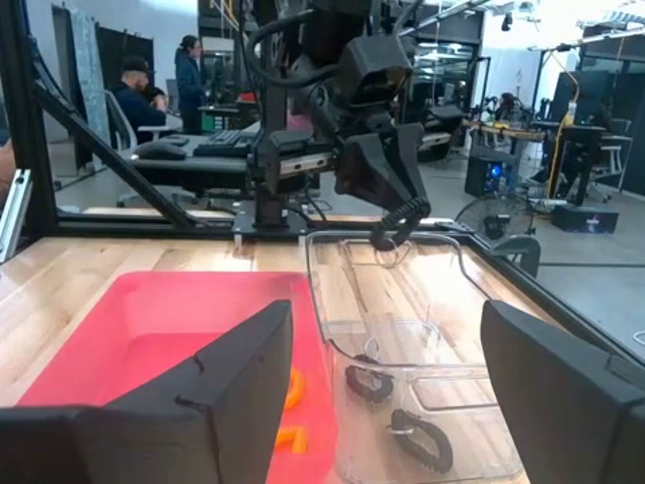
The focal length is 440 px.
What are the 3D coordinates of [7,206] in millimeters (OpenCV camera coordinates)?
(-453, -51, 650)

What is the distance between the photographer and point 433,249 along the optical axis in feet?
2.487

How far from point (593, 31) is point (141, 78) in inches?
180.59

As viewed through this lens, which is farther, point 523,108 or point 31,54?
point 523,108

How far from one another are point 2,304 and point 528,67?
5.449 metres

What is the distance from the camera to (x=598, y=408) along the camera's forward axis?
0.062 meters

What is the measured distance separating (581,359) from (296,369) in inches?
14.60

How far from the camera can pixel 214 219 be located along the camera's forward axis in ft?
2.582

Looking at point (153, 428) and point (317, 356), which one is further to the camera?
point (317, 356)

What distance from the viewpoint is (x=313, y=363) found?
0.357m

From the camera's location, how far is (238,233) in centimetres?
73.0

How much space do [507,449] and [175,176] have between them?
3.051 feet

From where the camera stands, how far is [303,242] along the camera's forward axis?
74.6 centimetres

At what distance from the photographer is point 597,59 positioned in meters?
4.585

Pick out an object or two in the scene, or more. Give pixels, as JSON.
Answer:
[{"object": "clear tray", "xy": [386, 303]}]

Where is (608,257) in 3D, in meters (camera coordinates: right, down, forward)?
(2.210, 0.120, 3.199)

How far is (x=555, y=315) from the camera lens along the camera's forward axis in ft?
1.762

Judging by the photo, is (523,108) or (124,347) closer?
(124,347)
